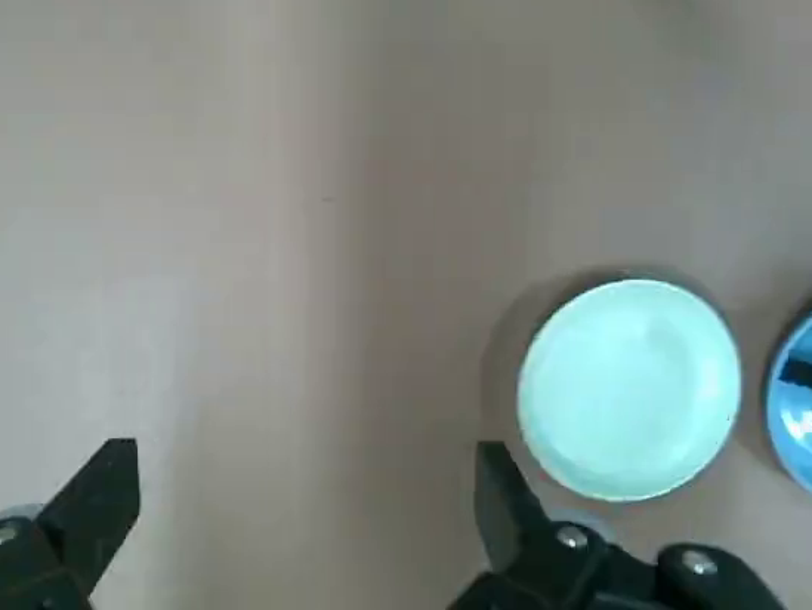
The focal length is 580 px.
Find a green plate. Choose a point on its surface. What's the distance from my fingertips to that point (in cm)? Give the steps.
Where the fingertips would meet: pixel (310, 449), depth ≈ 15.6 cm
Green plate: pixel (626, 388), depth ≈ 51.0 cm
Ahead = object depth - fingertip depth = 51.0 - 15.6 = 35.4 cm
Right of the fingertips ≈ 26.3 cm
Down from the fingertips ≈ 6.2 cm
Total distance = √(ahead² + right² + down²) = √(35.4² + 26.3² + 6.2²) = 44.5 cm
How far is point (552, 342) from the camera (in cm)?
49.8
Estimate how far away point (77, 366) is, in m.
0.490
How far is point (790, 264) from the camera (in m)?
0.516
